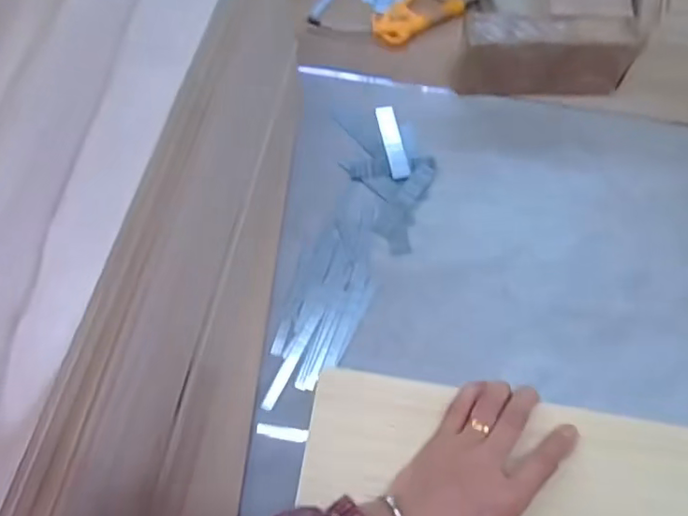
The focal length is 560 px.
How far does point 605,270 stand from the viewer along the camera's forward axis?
64.4cm

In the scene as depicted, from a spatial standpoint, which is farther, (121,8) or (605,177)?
(605,177)

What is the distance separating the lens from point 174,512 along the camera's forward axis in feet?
1.74

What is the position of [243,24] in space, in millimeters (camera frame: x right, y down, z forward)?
(-83, -192, 462)

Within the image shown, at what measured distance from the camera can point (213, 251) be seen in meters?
0.51

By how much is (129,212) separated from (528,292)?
1.514 ft

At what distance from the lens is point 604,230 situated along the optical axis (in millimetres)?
665

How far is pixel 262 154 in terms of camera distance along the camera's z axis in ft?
1.98

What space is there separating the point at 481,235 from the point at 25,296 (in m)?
0.50

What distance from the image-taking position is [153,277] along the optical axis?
390 mm

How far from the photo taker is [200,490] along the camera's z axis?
56.2 centimetres

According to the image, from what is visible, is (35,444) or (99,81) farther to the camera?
(99,81)

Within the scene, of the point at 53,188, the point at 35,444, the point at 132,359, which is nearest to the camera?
the point at 35,444

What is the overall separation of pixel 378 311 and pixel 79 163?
386mm

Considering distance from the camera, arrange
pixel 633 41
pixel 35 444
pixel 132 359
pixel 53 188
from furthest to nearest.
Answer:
1. pixel 633 41
2. pixel 132 359
3. pixel 53 188
4. pixel 35 444

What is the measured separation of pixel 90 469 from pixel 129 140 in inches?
8.18

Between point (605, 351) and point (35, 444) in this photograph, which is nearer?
point (35, 444)

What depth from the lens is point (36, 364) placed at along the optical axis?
0.988 feet

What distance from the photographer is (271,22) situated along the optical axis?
544 mm

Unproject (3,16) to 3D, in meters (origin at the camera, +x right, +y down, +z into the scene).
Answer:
(-0.239, -0.169, 0.393)

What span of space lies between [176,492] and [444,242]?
0.40m

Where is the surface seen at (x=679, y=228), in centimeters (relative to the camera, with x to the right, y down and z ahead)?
(39.6, -3.5, 66.4)

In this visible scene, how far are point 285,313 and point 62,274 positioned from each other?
342 millimetres
